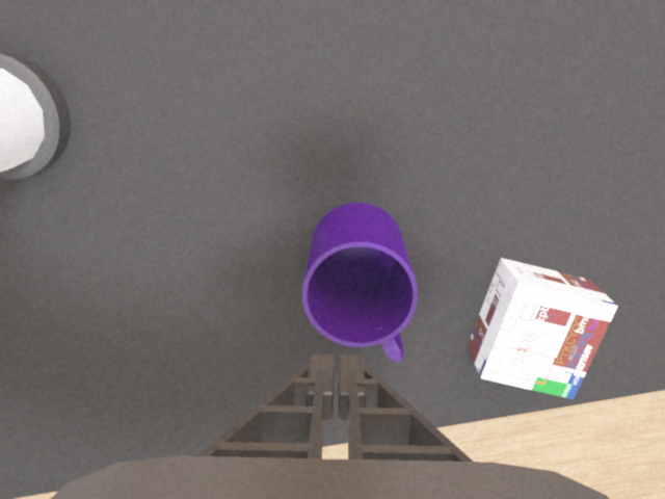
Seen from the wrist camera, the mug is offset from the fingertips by 17 millimeters to the right.
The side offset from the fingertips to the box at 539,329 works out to 148 millimeters to the right.
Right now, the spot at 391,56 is 293 millimeters from the gripper tips.
